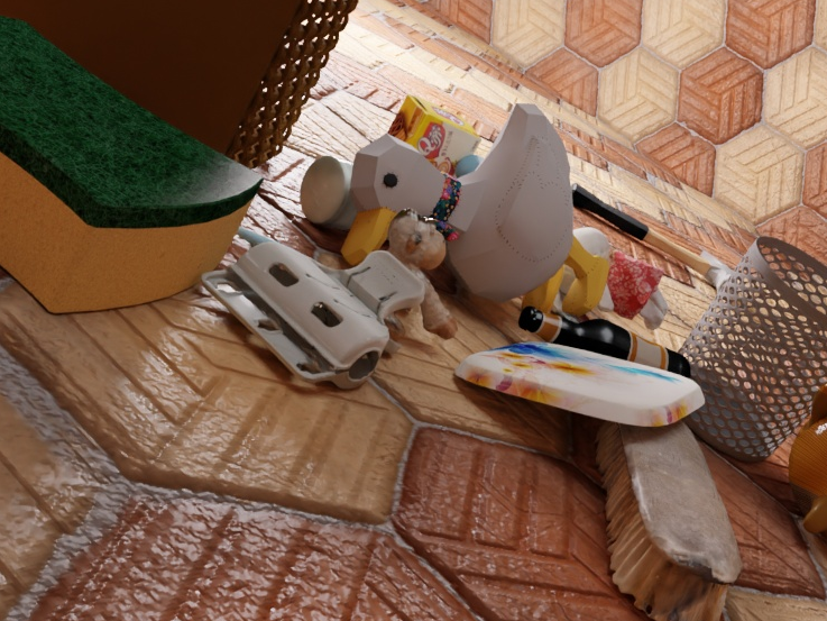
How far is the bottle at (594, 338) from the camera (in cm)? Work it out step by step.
Opposite edges: (518, 319), (689, 363)
Physical span across the line of sight ~ 17.3 cm
Apparent span = sqrt((689 - 518)**2 + (363 - 319)**2) = 177 px
Focal length ~ 1030 px
Distance from the camera = focal length * physical span / apparent span = 1030 * 17.3 / 177 = 100.7 cm
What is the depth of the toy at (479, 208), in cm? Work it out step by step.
Opposite edges: (344, 255), (594, 257)
Physical span across the line of sight ~ 23.9 cm
Apparent span = sqrt((594 - 344)**2 + (257 - 255)**2) = 250 px
Distance from the camera = focal length * physical span / apparent span = 1030 * 23.9 / 250 = 98.5 cm
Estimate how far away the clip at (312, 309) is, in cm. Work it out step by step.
Opposite edges: (240, 228), (387, 349)
Physical span across the line of sight ~ 13.7 cm
Apparent span = sqrt((387 - 240)**2 + (349 - 228)**2) = 190 px
Distance from the camera = focal length * physical span / apparent span = 1030 * 13.7 / 190 = 74.3 cm
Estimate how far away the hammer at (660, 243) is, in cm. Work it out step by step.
Opposite edges: (573, 189), (726, 279)
Physical span across the line of sight ~ 30.5 cm
Apparent span = sqrt((726 - 573)**2 + (279 - 189)**2) = 178 px
Distance from the camera = focal length * physical span / apparent span = 1030 * 30.5 / 178 = 176.5 cm
